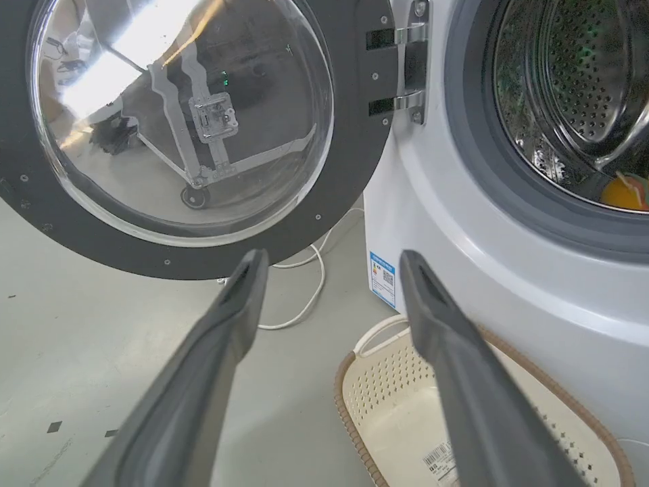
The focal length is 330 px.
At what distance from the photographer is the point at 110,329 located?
2.471 ft

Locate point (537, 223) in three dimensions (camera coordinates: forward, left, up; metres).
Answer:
(0.367, -0.240, 0.022)

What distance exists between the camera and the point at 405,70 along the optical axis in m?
0.399

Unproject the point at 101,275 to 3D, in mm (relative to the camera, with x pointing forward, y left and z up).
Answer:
(913, 625, -90)

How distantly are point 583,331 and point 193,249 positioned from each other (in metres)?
0.471

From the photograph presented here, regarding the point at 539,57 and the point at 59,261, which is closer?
the point at 539,57

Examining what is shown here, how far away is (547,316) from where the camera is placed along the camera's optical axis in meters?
0.381

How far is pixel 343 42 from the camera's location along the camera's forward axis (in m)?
0.348

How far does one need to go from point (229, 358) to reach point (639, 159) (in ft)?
2.519

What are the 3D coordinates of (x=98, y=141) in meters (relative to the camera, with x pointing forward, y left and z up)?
(0.301, 0.211, 0.095)

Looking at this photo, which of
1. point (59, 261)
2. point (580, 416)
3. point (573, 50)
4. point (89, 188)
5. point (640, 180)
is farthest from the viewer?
point (59, 261)

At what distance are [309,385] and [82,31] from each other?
573 millimetres

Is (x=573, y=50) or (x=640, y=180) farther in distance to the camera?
(x=573, y=50)

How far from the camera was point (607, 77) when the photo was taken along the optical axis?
543 mm

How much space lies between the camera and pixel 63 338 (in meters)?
0.736

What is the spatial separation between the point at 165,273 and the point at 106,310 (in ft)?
1.641

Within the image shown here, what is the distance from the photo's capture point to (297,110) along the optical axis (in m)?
0.308

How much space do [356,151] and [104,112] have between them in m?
0.274

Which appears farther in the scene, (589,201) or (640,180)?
(640,180)

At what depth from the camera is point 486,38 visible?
0.356m

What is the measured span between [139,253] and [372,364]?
0.354m

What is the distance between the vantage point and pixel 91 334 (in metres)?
0.744

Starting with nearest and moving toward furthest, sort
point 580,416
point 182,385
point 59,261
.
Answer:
1. point 182,385
2. point 580,416
3. point 59,261
